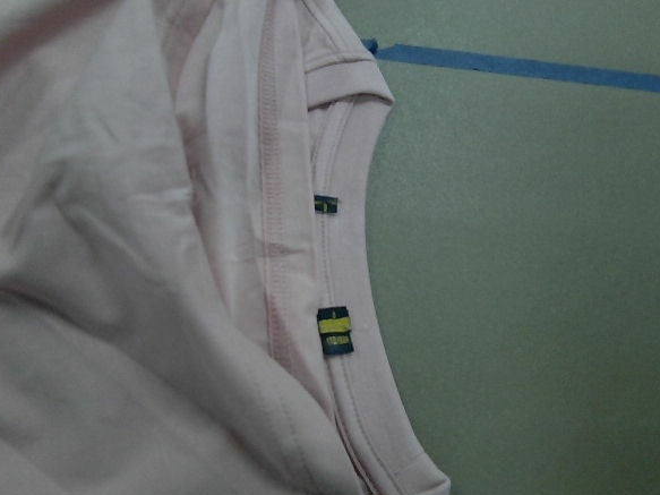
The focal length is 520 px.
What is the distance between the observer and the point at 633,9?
269 mm

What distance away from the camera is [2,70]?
8.07 inches

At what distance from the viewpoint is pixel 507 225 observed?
21.7 cm

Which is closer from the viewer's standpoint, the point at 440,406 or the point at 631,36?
the point at 440,406

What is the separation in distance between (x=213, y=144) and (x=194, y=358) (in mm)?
81

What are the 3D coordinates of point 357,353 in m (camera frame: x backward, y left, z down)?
(-0.190, -0.010, 0.039)

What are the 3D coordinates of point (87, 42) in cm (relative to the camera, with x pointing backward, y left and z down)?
(-21.5, 9.9, -8.3)

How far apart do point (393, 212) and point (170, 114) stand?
0.092m

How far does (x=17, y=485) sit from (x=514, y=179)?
212 millimetres

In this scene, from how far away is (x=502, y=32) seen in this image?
0.252 metres

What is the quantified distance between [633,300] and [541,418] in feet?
0.215

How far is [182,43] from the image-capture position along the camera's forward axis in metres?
0.222

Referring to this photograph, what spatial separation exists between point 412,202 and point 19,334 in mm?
150

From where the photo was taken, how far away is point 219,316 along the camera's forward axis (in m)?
0.174

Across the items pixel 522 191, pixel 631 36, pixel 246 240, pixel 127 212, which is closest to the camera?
pixel 127 212

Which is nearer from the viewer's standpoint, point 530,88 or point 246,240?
point 246,240

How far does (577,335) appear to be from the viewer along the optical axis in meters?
0.204

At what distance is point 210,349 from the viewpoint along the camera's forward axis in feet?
0.555

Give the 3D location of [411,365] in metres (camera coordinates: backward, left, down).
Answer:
(-0.192, -0.030, 0.043)

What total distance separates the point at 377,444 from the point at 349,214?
0.284 feet

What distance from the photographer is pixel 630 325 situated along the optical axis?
20.8cm

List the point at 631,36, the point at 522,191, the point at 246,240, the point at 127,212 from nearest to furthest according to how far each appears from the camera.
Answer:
the point at 127,212 < the point at 246,240 < the point at 522,191 < the point at 631,36

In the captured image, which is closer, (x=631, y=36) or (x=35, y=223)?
(x=35, y=223)
